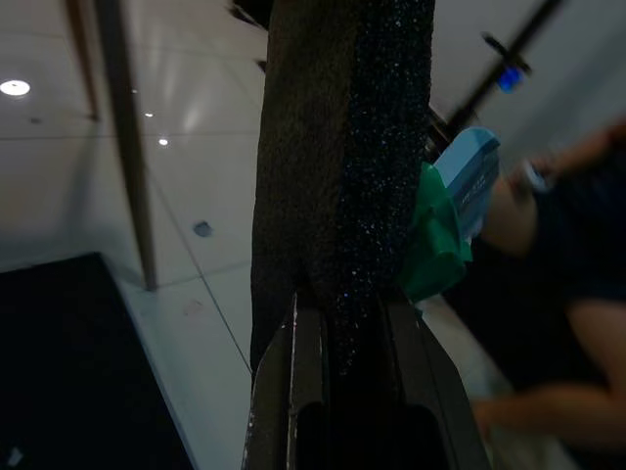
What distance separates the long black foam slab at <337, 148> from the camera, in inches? 3.1 inches.
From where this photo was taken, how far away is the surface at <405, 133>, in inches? 3.1 inches.
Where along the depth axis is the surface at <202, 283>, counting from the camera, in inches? 39.8 inches.
